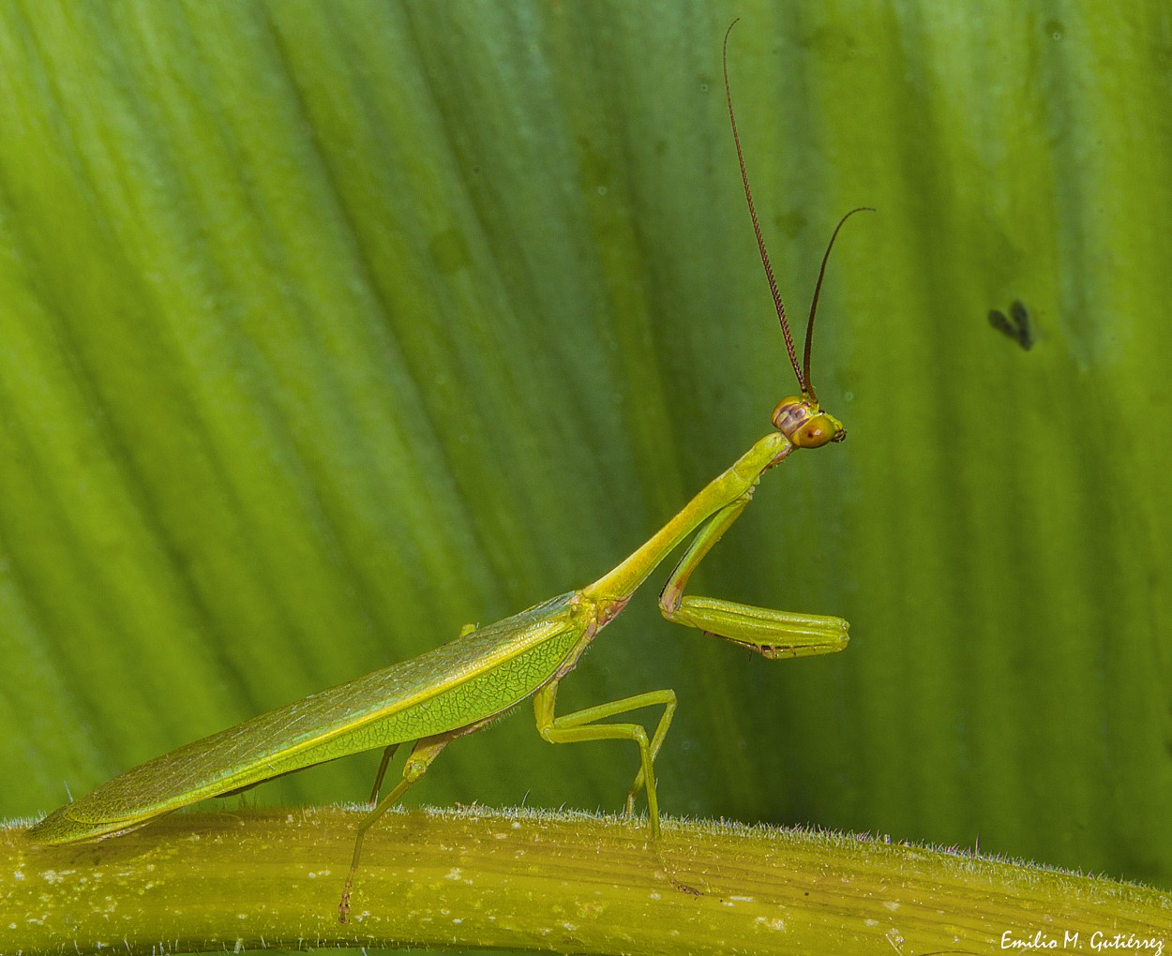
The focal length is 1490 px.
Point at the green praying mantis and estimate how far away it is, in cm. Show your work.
Pixel: (500, 654)
Endpoints: (50, 843), (844, 436)
Size in the image = √((844 - 50)² + (843 - 436)²) = 892 px
Physical size ≈ 6.0 cm
Depth = focal length · physical size / size in the image = 1490 · 6.0 / 892 = 10.0 cm
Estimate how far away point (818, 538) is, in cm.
10.8
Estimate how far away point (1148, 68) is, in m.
0.100
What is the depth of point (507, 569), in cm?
10.8
